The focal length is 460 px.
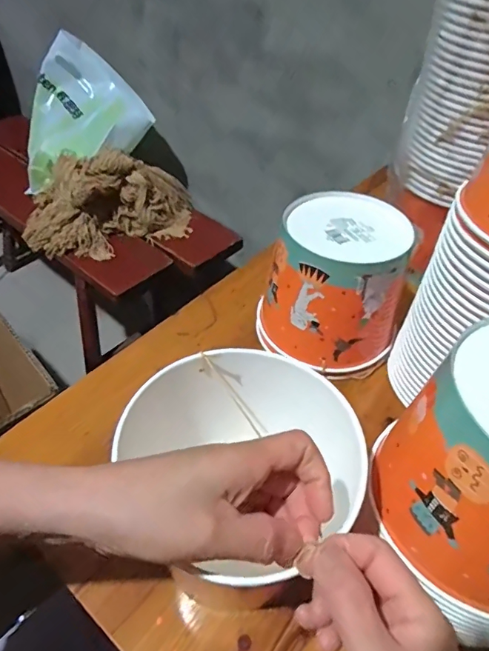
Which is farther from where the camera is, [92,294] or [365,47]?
[92,294]

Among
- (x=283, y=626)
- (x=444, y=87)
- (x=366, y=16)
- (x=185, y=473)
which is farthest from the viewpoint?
(x=366, y=16)

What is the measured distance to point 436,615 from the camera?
21.7cm

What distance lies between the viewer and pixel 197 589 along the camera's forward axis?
0.358 m

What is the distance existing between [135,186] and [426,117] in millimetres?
638

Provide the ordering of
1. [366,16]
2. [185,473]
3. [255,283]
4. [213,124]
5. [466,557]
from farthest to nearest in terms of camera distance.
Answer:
1. [213,124]
2. [366,16]
3. [255,283]
4. [466,557]
5. [185,473]

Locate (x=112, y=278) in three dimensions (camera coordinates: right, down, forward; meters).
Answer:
(-0.281, -0.101, 0.966)

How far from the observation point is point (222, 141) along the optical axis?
110.7 centimetres

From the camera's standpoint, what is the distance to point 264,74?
3.205ft

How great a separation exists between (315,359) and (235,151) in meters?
0.769

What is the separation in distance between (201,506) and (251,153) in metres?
1.013

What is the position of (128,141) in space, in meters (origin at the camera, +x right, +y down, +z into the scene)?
(-0.274, -0.434, 1.077)

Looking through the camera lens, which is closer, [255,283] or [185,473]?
[185,473]

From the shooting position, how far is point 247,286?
0.588 meters

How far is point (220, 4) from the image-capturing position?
0.914 meters

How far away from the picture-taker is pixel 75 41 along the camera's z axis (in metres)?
1.058

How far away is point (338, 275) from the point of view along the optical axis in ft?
1.405

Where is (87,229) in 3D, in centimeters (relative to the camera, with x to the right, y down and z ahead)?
(-33.1, -20.4, 96.1)

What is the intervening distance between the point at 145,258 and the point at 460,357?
0.803 m

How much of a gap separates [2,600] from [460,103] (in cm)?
80.1

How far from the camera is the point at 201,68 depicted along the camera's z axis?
3.328ft

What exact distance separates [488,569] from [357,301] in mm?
242
